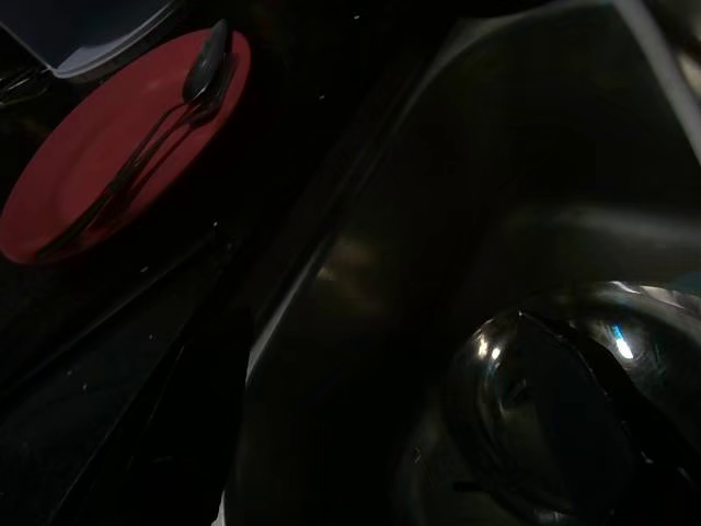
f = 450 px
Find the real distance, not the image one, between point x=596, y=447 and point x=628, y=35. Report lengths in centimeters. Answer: approx 27.1 centimeters
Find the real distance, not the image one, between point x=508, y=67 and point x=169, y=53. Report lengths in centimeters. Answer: approx 27.7 centimeters
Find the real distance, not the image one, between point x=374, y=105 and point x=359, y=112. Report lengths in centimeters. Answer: approx 1.2 centimeters
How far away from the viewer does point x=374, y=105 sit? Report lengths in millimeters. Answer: I'd estimate 271 millimeters.
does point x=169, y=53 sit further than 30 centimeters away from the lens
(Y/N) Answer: Y.
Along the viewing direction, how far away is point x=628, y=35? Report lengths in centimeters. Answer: Roughly 25.7 centimeters.
